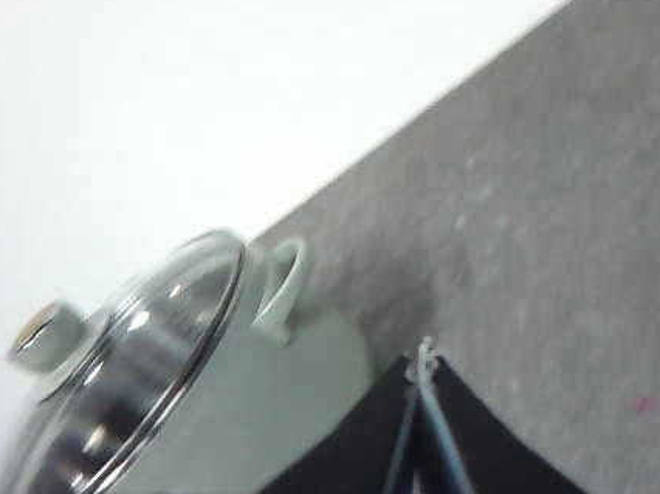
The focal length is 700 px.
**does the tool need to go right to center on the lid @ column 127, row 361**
no

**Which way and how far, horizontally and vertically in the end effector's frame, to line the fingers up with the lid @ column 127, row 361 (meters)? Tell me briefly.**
Move the gripper 0.203 metres left and 0.183 metres down.

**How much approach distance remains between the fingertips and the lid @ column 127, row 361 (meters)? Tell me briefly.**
Around 0.302 metres to go.

